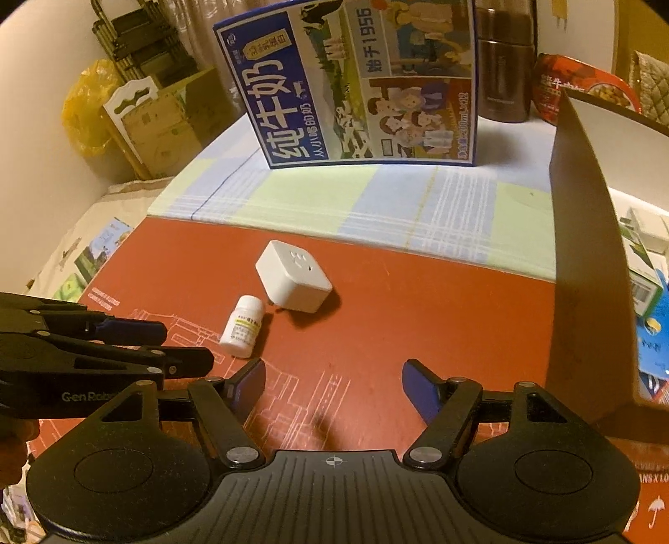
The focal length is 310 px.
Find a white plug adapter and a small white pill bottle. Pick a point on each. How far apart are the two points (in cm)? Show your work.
White plug adapter: at (293, 276), depth: about 22.9 cm
Small white pill bottle: at (243, 326), depth: about 23.8 cm
Gap in the image plane: about 5.7 cm
Depth gap = 23.8 - 22.9 = 0.9 cm
Distance = sqrt(gap in the image plane^2 + depth gap^2) = sqrt(5.7^2 + 0.9^2) = 5.8 cm
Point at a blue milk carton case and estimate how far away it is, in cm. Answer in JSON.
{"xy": [359, 83], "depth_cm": 28.5}
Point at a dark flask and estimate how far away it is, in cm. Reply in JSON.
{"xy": [504, 62], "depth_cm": 32.2}
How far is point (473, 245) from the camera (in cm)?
26.8
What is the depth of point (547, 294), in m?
0.22
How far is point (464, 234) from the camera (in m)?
0.28
